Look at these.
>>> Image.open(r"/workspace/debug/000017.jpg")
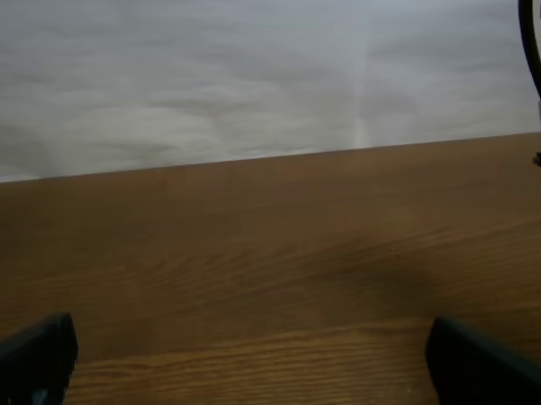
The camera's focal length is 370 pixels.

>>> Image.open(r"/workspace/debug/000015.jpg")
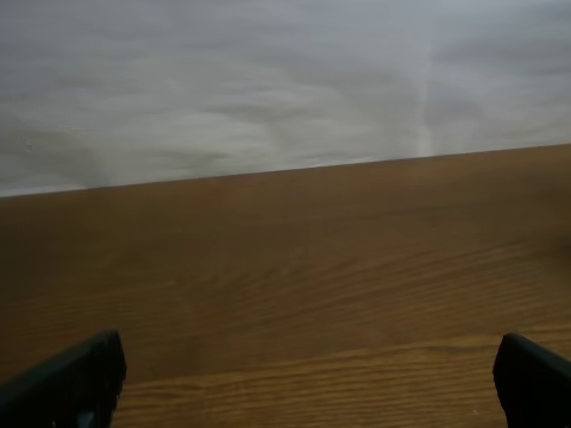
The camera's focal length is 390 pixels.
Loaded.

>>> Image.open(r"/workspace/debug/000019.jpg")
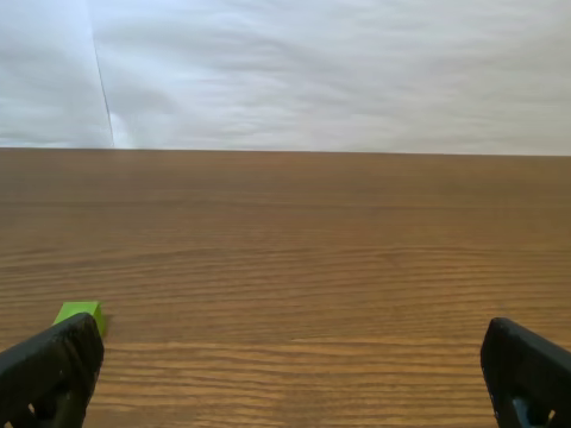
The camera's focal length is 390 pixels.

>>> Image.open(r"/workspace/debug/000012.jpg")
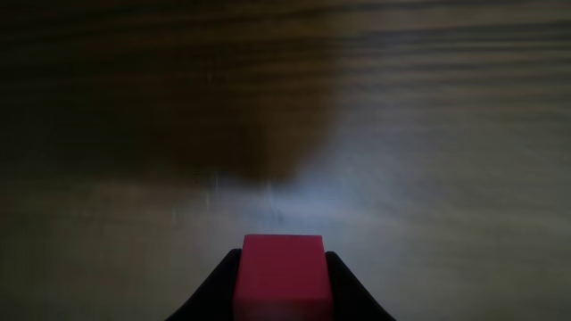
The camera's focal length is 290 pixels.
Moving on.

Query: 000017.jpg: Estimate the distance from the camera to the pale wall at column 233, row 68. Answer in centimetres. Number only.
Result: 57.3
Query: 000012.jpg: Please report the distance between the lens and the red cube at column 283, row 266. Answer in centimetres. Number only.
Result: 7.7
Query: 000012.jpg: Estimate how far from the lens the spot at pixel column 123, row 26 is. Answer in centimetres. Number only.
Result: 11.3
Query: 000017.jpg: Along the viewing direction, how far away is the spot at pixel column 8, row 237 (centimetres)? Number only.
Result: 44.4
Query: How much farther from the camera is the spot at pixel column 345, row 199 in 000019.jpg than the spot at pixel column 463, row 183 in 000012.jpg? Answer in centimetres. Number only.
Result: 36.3
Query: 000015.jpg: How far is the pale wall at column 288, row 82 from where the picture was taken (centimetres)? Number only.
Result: 58.3
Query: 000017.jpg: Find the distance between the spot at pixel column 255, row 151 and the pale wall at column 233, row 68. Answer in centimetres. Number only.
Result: 14.5
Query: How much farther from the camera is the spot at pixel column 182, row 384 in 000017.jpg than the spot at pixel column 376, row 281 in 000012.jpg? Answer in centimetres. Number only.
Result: 11.3
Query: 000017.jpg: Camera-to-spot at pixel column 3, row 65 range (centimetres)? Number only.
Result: 49.8
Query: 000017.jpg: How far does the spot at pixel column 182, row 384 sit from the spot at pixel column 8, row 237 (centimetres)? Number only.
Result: 33.3
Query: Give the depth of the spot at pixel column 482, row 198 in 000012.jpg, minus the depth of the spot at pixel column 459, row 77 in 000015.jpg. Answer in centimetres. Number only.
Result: -44.7
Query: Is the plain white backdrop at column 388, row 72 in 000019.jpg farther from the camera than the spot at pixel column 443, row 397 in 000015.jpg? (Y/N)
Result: Y
